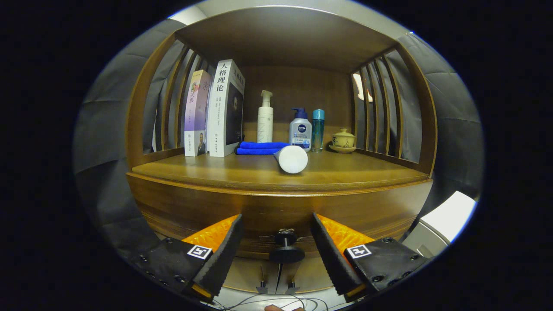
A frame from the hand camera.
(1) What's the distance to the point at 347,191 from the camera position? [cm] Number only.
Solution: 14.0
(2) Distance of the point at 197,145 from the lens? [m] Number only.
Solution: 0.269
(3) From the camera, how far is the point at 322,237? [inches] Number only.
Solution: 3.9
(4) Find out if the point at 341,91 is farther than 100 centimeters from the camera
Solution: no
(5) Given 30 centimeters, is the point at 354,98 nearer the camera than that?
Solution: no
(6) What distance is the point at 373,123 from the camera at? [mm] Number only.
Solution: 348
